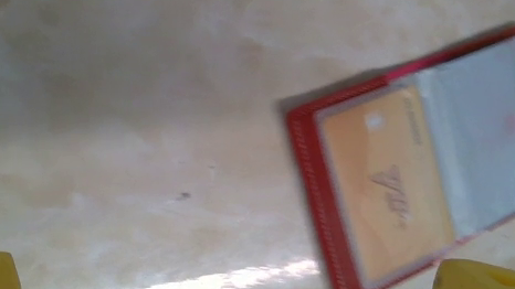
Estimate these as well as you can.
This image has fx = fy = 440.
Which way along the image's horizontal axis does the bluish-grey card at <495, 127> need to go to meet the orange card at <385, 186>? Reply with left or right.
Left.
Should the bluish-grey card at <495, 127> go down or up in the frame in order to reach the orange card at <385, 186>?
Down.
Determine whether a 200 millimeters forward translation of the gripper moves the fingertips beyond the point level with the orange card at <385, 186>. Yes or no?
Yes.
